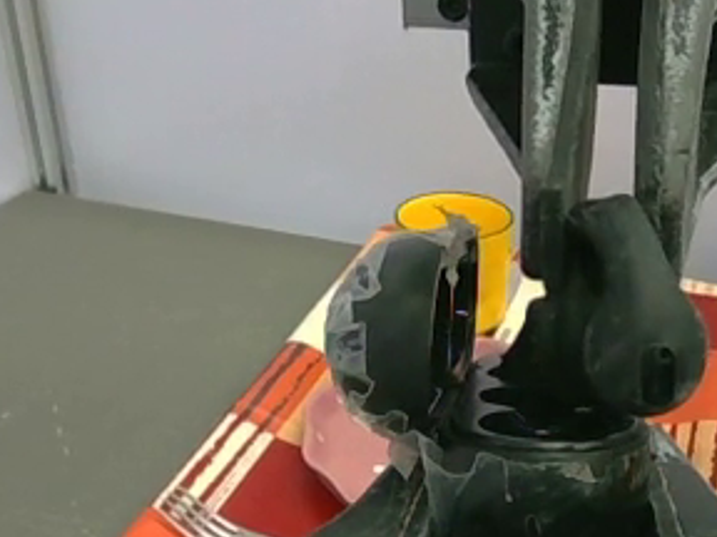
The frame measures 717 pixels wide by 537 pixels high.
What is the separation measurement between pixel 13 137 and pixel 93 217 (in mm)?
144

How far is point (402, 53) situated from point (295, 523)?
0.455m

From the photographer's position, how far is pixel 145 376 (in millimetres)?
706

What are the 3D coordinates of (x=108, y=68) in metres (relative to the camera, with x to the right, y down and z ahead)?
(-0.232, -0.189, 0.994)

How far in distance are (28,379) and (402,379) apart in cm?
64.8

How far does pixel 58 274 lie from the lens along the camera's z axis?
85.0 centimetres

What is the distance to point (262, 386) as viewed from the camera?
656 mm

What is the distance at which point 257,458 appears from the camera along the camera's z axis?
1.982 ft

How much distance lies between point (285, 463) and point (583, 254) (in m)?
0.521

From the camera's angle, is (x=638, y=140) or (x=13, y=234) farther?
(x=13, y=234)

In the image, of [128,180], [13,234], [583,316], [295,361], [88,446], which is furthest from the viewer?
[128,180]

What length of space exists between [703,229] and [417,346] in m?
0.780

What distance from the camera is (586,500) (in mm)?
103

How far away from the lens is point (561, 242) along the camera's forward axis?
0.346 ft

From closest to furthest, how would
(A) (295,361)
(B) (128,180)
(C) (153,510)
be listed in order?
1. (C) (153,510)
2. (A) (295,361)
3. (B) (128,180)

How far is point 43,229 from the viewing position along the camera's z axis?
928 mm

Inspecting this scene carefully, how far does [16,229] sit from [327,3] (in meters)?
0.341

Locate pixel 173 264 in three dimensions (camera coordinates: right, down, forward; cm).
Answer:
(-15.2, -0.2, 86.0)

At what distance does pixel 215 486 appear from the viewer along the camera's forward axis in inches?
22.66

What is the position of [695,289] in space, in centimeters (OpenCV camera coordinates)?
(28.0, 1.7, 77.9)

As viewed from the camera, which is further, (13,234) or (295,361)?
(13,234)

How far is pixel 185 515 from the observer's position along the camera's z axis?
55.1 centimetres

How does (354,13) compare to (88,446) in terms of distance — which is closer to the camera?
(88,446)
